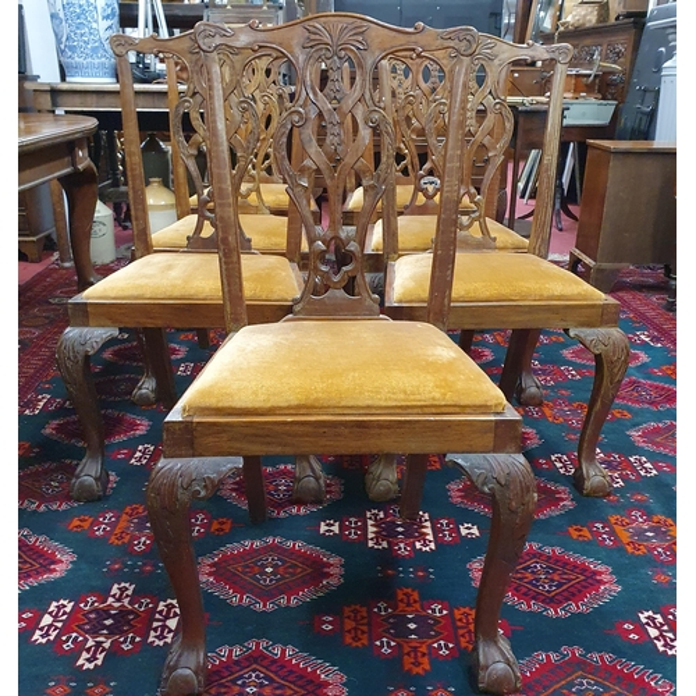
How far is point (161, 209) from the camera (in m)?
3.691
